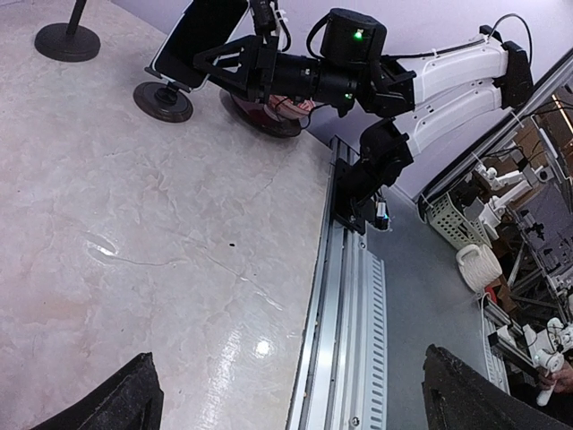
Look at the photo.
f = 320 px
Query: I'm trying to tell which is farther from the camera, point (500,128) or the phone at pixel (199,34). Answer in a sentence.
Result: Point (500,128) is more distant.
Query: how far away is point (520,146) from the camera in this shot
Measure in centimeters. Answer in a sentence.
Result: It's about 63.0 cm away.
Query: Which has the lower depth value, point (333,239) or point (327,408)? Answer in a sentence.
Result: Point (327,408) is closer to the camera.
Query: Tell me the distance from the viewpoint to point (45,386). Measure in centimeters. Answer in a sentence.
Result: Its depth is about 14.7 cm.
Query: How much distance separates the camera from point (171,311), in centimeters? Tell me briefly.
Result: Approximately 24.7 cm.
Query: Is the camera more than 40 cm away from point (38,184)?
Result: No.
